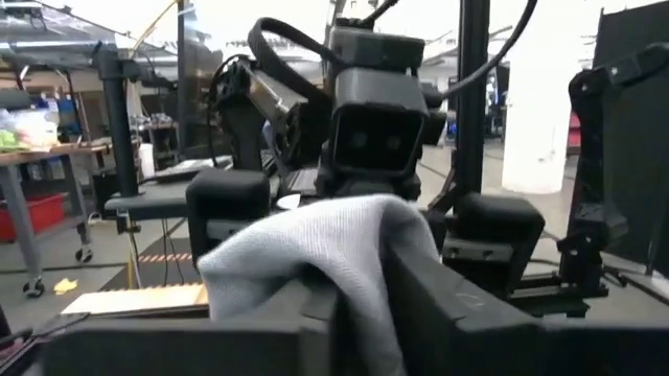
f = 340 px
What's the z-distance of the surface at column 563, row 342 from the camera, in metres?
0.04
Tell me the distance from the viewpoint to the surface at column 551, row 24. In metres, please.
3.60
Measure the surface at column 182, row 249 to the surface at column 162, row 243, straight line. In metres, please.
0.30
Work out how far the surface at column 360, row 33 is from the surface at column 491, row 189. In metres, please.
4.42
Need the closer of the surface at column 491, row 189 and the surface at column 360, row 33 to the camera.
surface at column 360, row 33
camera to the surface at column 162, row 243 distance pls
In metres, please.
3.12
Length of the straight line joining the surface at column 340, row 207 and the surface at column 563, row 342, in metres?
0.06
